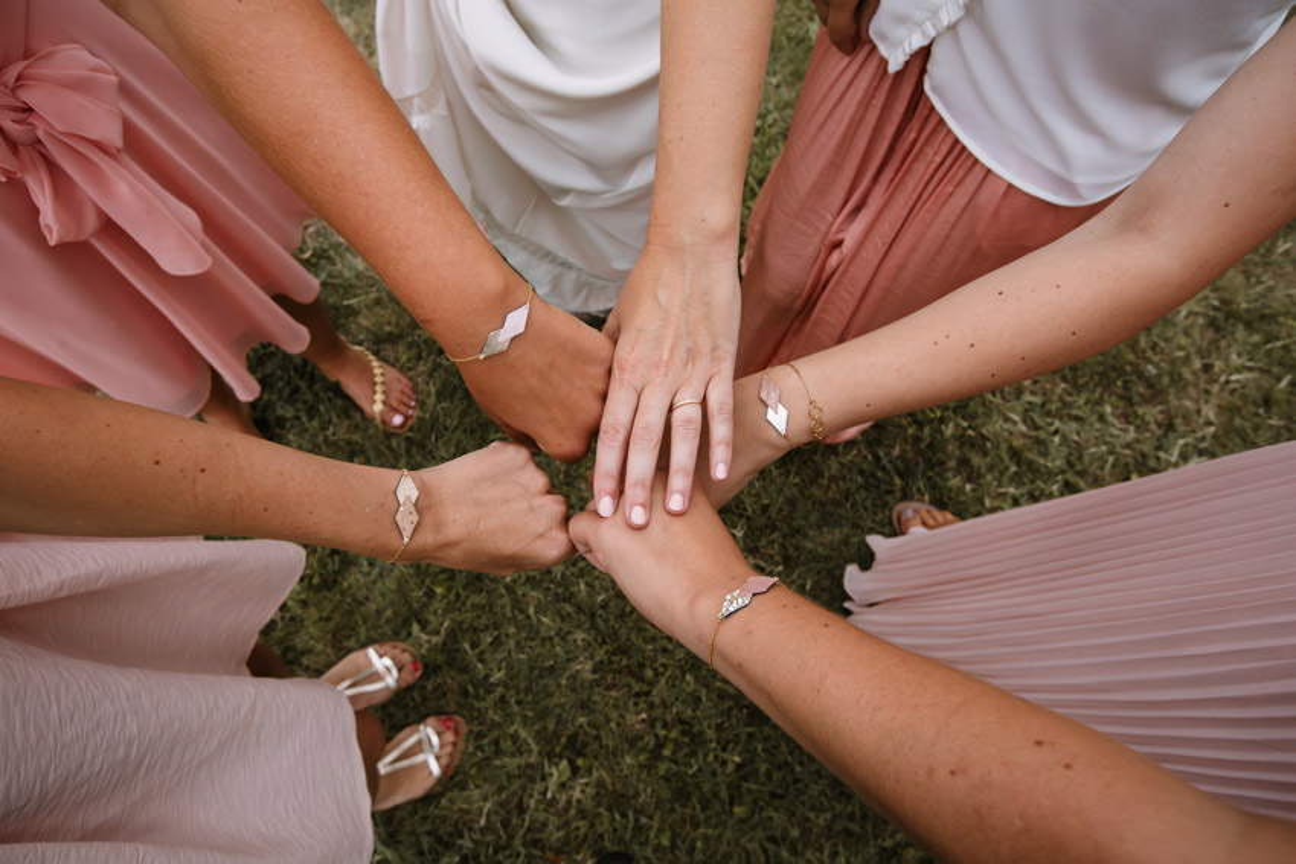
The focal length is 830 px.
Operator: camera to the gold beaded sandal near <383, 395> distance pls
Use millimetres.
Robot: 952 millimetres.
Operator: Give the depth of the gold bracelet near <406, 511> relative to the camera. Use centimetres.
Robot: 61.1 centimetres.
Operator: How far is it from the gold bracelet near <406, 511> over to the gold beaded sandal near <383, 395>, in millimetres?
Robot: 376 millimetres.
